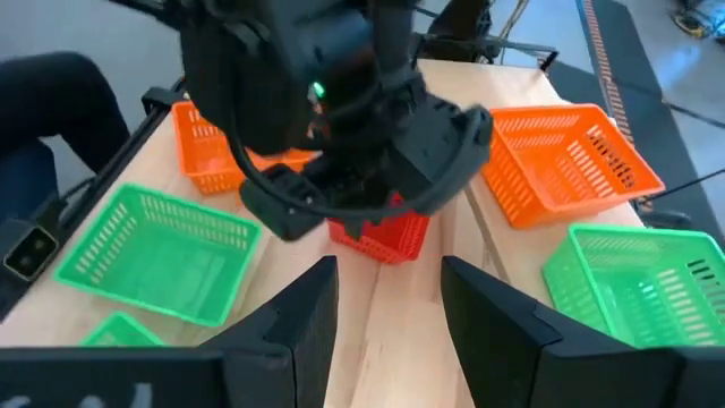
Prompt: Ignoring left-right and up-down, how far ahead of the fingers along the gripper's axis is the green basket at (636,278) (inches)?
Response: Approx. 8.3 in.

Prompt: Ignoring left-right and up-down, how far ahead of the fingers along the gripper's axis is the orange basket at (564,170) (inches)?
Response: Approx. 11.8 in.

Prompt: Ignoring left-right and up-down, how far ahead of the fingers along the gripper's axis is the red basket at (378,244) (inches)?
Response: Approx. 11.2 in.

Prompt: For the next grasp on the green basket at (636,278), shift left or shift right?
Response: Should be right.

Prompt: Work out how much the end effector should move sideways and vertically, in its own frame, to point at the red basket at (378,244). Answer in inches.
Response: It's 0.3 in right and 5.3 in down.

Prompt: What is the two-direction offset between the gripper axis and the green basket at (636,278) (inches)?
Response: Go 10.0 in right and 5.2 in down.

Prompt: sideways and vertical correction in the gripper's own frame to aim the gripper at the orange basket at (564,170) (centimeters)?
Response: Shift 21.5 cm right and 5.0 cm down.

